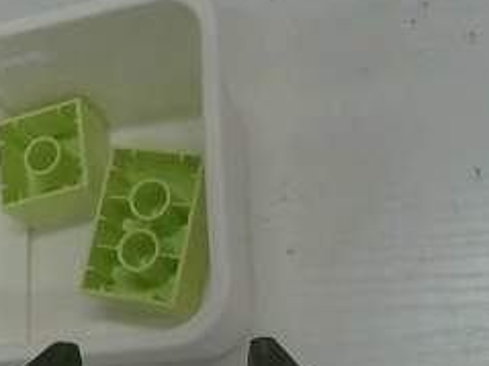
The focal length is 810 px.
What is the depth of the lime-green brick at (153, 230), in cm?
24.4
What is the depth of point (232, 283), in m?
0.20
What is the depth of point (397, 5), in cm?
25.9
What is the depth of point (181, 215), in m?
0.24
